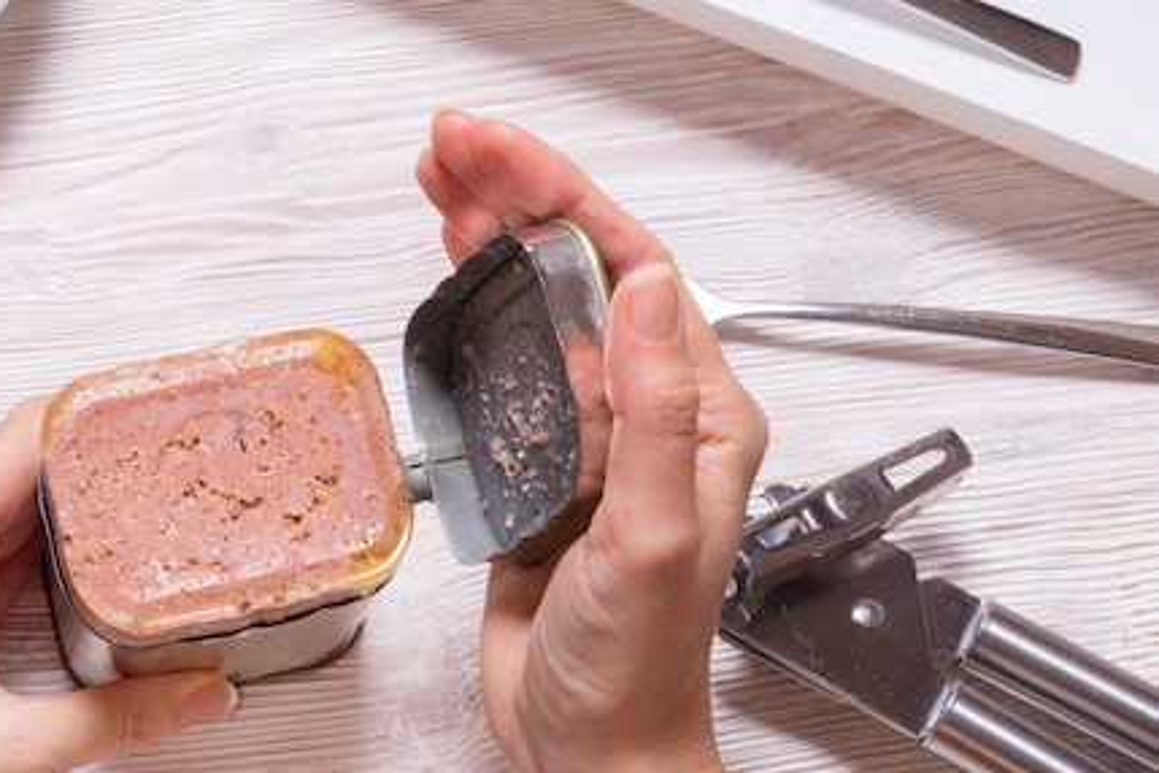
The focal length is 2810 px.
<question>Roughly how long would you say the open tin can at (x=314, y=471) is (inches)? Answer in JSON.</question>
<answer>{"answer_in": 6.2}</answer>
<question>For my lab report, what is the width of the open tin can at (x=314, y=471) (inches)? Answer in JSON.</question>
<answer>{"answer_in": 3.0}</answer>
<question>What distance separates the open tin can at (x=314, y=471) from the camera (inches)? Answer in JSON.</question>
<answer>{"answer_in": 28.6}</answer>
